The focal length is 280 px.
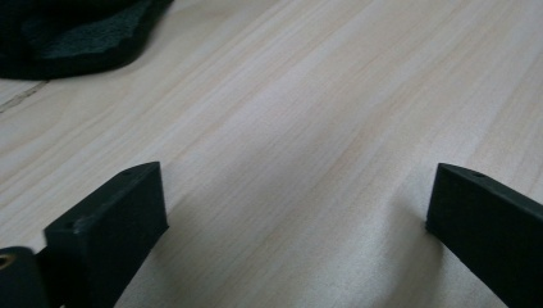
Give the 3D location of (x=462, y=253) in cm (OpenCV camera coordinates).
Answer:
(5.2, 2.7, 7.4)

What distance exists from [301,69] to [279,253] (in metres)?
0.083

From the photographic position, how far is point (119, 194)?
0.066 meters

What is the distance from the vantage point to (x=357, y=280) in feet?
0.297

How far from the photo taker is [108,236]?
0.061m

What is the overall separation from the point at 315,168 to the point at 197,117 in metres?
0.054

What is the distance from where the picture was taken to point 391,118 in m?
0.119

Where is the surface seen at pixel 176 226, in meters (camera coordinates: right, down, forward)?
(-0.034, 0.025, 0.098)

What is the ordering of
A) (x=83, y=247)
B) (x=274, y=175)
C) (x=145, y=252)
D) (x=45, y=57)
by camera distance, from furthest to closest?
(x=45, y=57)
(x=274, y=175)
(x=145, y=252)
(x=83, y=247)

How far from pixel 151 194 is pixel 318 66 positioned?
9.5 centimetres

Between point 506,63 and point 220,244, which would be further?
point 506,63

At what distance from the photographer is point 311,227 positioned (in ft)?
0.322

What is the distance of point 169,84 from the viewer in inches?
5.01

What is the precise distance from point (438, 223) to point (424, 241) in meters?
0.017

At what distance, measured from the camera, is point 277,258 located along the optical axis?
0.093m

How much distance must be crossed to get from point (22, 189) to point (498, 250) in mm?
152

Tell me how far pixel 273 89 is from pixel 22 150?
10.6 cm

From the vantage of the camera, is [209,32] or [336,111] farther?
[209,32]

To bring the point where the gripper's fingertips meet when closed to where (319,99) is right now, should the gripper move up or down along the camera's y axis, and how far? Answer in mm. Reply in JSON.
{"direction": "up", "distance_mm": 32}

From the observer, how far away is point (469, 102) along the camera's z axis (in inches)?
4.86

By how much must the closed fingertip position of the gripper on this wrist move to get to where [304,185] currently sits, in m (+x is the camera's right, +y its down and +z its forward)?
(0.003, 0.004, -0.008)

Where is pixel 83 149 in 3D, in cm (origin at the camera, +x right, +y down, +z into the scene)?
(-7.6, -0.2, 11.1)

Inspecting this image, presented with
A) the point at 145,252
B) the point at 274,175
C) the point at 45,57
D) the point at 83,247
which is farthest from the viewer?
the point at 45,57

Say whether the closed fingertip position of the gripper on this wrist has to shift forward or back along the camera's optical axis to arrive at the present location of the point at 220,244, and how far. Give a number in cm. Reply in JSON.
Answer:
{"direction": "back", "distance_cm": 1.8}

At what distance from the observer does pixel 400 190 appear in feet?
0.343

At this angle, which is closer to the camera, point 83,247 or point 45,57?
point 83,247

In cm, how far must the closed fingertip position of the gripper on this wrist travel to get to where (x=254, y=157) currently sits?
1.8
